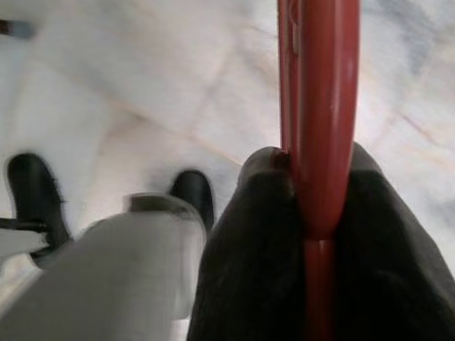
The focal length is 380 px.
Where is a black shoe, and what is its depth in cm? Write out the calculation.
Location: (37, 198)
Opposite edges: (15, 216), (61, 199)
Span in the image = √((61 − 15)² + (216 − 199)²) = 49 px
True span ≈ 8.0 cm
Depth = focal length × true span ÷ span in the image = 380 × 8.0 ÷ 49 = 62.0 cm
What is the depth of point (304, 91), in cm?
5.9
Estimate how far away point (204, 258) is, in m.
0.063
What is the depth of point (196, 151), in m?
0.625
